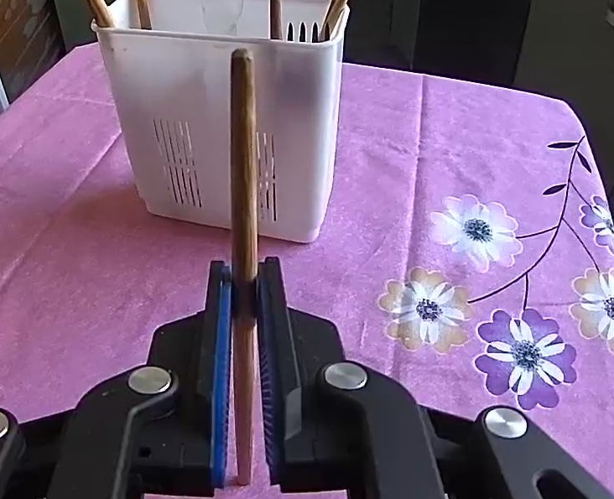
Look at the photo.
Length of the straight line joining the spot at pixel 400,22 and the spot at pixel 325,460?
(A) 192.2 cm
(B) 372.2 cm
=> A
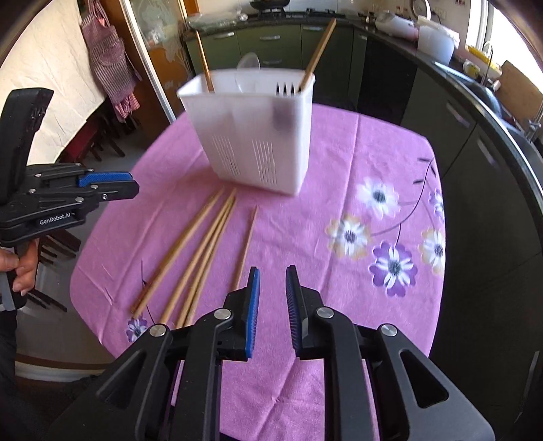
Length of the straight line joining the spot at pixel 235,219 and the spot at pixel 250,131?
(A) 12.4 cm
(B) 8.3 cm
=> A
